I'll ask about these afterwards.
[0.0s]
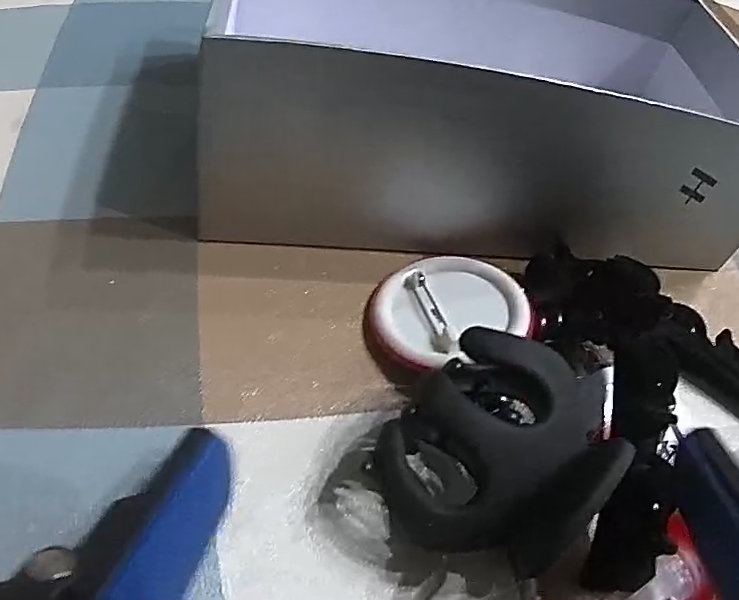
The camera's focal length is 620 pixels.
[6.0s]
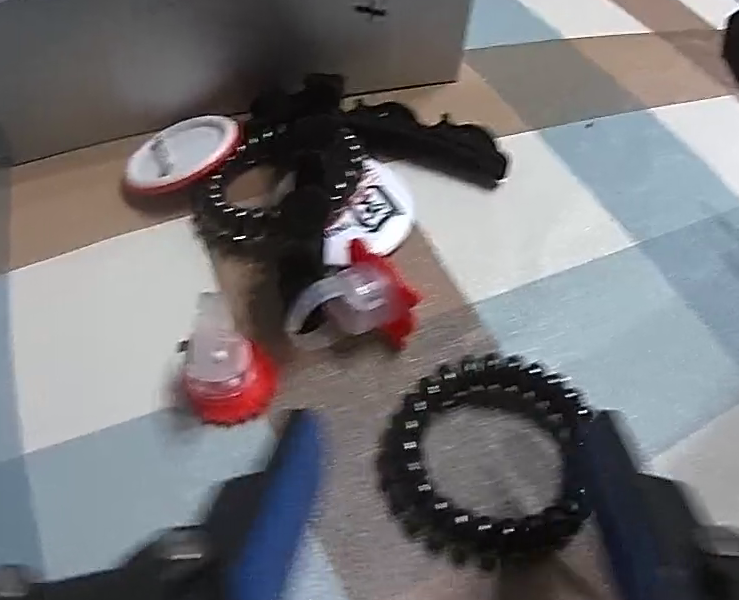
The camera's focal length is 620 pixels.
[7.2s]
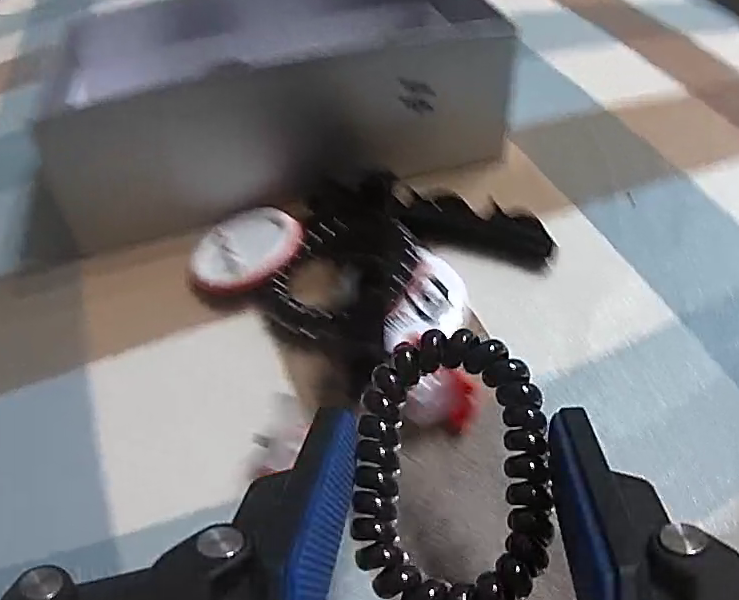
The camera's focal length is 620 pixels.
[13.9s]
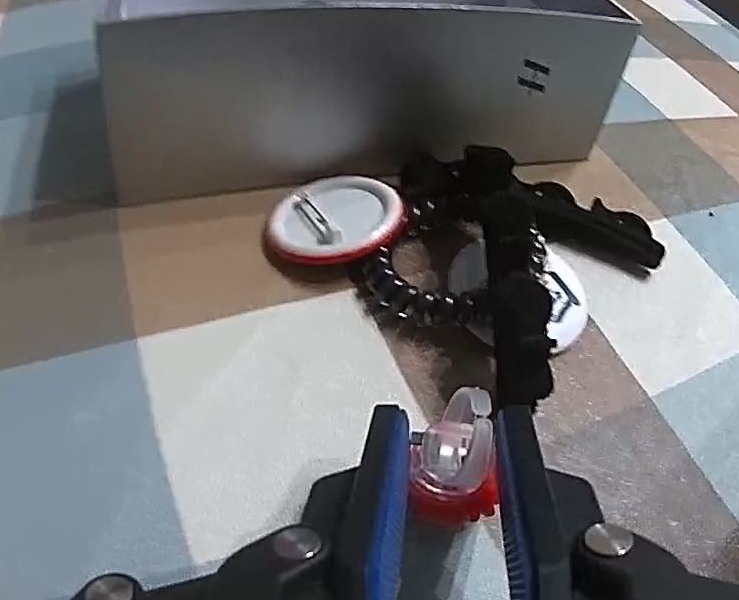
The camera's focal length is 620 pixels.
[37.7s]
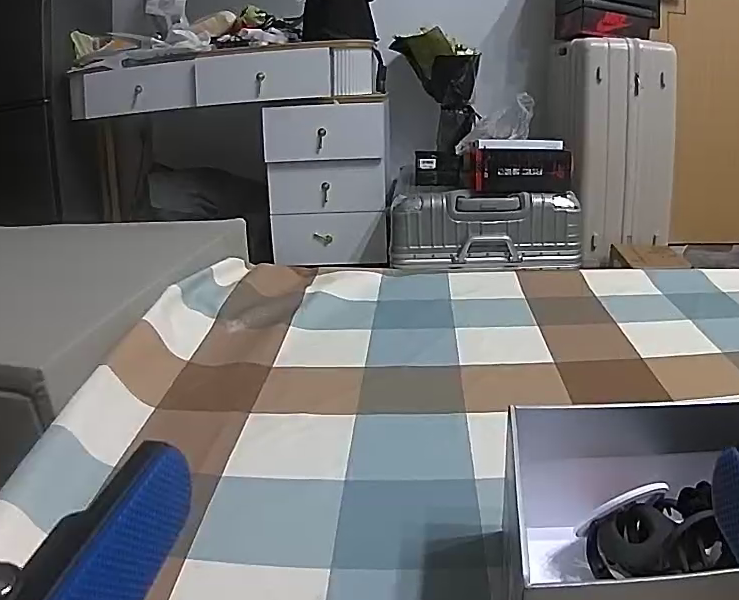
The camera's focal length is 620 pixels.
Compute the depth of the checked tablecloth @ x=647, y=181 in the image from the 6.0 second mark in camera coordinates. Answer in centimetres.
Relative to the camera, the checked tablecloth @ x=647, y=181 in the image from the 6.0 second mark sits at a depth of 20.9 cm.
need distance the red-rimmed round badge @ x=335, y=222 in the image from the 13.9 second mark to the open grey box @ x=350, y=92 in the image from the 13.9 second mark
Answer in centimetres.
The distance separating the red-rimmed round badge @ x=335, y=222 in the image from the 13.9 second mark and the open grey box @ x=350, y=92 in the image from the 13.9 second mark is roughly 4.0 cm.
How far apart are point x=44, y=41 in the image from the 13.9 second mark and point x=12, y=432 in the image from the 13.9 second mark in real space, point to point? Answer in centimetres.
The actual distance between point x=44, y=41 in the image from the 13.9 second mark and point x=12, y=432 in the image from the 13.9 second mark is close to 21.6 cm.
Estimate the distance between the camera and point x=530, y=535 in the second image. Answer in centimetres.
The camera is separated from point x=530, y=535 in the second image by 12.5 cm.
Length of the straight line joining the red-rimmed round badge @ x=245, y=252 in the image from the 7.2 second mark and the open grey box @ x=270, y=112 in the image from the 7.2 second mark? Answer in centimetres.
The Euclidean distance from the red-rimmed round badge @ x=245, y=252 in the image from the 7.2 second mark to the open grey box @ x=270, y=112 in the image from the 7.2 second mark measures 4.9 cm.
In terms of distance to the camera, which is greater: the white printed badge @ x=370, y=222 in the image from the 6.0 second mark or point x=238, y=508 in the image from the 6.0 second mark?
Ranking the white printed badge @ x=370, y=222 in the image from the 6.0 second mark and point x=238, y=508 in the image from the 6.0 second mark by depth, the farther comes out as the white printed badge @ x=370, y=222 in the image from the 6.0 second mark.
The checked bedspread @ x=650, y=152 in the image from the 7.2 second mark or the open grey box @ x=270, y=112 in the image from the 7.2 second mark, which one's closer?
From the camera's viewpoint, the closer of the open grey box @ x=270, y=112 in the image from the 7.2 second mark and the checked bedspread @ x=650, y=152 in the image from the 7.2 second mark is the open grey box.
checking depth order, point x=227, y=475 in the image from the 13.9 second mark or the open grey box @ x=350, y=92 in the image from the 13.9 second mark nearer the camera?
Comparing point x=227, y=475 in the image from the 13.9 second mark and the open grey box @ x=350, y=92 in the image from the 13.9 second mark, the smaller distance from the camera belongs to point x=227, y=475 in the image from the 13.9 second mark.
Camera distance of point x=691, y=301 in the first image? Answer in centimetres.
The distance from the camera to point x=691, y=301 in the first image comes out to 19.0 cm.
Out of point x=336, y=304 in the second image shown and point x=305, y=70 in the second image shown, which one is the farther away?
Ranking point x=336, y=304 in the second image shown and point x=305, y=70 in the second image shown by depth, the farther comes out as point x=305, y=70 in the second image shown.
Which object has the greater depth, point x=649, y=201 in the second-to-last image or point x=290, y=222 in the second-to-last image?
Of point x=649, y=201 in the second-to-last image and point x=290, y=222 in the second-to-last image, the one sitting further away is point x=649, y=201 in the second-to-last image.
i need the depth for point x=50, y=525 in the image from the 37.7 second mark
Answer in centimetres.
Looking through the camera, point x=50, y=525 in the image from the 37.7 second mark is about 25.0 cm away.
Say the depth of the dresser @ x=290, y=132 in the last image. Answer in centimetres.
The dresser @ x=290, y=132 in the last image sits 164.9 cm from the camera.
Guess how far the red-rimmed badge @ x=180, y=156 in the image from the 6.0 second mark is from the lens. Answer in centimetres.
The range from the camera to the red-rimmed badge @ x=180, y=156 in the image from the 6.0 second mark is 19.3 cm.
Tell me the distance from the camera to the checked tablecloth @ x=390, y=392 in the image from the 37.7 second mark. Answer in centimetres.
The distance between the lens and the checked tablecloth @ x=390, y=392 in the image from the 37.7 second mark is 37.6 cm.
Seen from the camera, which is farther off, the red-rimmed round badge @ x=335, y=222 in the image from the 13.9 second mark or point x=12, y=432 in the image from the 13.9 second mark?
Of the red-rimmed round badge @ x=335, y=222 in the image from the 13.9 second mark and point x=12, y=432 in the image from the 13.9 second mark, the camera is farther from the red-rimmed round badge @ x=335, y=222 in the image from the 13.9 second mark.
